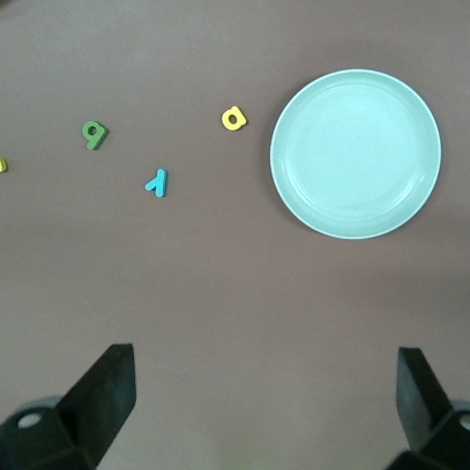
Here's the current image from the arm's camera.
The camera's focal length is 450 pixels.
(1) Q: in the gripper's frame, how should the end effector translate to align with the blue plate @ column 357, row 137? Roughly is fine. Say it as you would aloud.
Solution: eight centimetres right, then eight centimetres up
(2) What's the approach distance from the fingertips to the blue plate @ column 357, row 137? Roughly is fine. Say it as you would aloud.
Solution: thirty-eight centimetres
